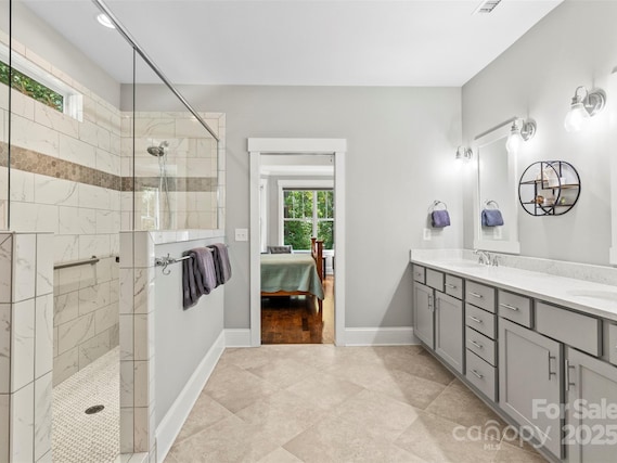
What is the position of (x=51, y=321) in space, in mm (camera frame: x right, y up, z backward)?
(-694, -243, -814)

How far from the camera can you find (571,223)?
6.56 feet

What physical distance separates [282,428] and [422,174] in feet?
8.32

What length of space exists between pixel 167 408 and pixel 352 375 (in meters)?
1.36

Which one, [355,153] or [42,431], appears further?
[355,153]

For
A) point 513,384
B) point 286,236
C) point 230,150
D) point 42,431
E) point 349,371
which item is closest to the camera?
point 42,431

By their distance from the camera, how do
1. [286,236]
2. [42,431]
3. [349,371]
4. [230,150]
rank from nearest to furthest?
[42,431], [349,371], [230,150], [286,236]

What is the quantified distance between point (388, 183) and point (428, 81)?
103 centimetres

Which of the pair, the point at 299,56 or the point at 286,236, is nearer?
the point at 299,56

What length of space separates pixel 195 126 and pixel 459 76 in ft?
8.01

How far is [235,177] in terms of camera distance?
119 inches

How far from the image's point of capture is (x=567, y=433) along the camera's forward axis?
141cm

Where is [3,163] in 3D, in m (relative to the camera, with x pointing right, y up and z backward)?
(-1.00, 0.22, -0.99)

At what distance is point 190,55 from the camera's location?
2.54m

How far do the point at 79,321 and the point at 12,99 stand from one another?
1.36 meters

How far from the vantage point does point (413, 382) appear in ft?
7.70

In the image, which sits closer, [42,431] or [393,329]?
[42,431]

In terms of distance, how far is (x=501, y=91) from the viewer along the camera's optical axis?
2625mm

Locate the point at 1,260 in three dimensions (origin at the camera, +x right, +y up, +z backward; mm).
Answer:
(-732, -70, -715)

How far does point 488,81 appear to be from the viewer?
2777mm

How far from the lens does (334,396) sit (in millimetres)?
2131

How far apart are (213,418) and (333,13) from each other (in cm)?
268

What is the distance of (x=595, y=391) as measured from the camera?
4.23 feet
